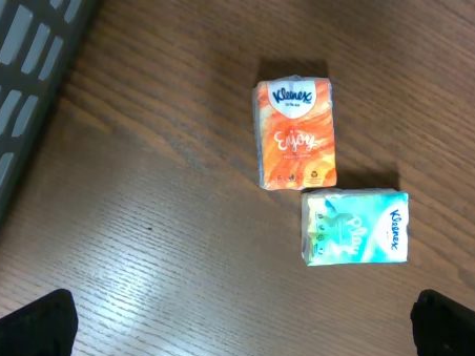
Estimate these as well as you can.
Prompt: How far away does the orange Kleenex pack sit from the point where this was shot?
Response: The camera sees the orange Kleenex pack at a depth of 23.0 cm.

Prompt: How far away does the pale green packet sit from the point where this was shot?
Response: The camera sees the pale green packet at a depth of 23.7 cm.

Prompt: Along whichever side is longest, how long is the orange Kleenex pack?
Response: Taking its longest dimension, the orange Kleenex pack measures about 7.6 cm.

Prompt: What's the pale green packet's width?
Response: The breadth of the pale green packet is about 5.1 cm.

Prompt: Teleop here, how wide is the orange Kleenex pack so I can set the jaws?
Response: The real-world width of the orange Kleenex pack is close to 5.3 cm.

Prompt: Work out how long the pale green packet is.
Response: At full length, the pale green packet measures close to 7.3 cm.

